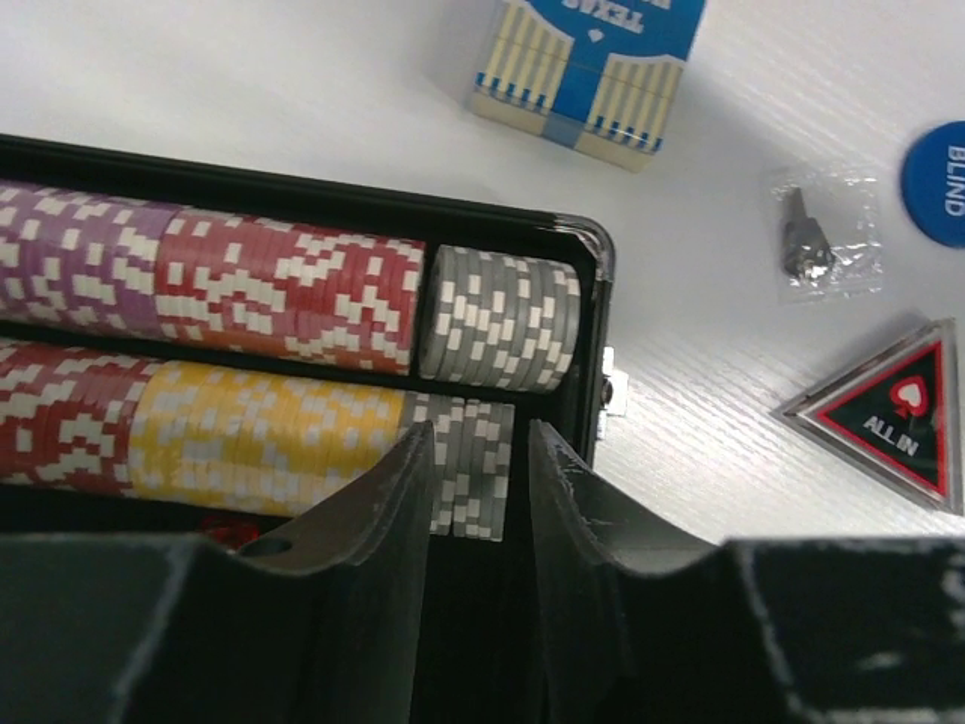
the small plastic bag at 822,204 separation from fingertips:
16 centimeters
end effector to the blue round button at 932,174 axial:
11 centimeters
sideways alignment to the blue round button at 932,174:
right: 17 centimeters
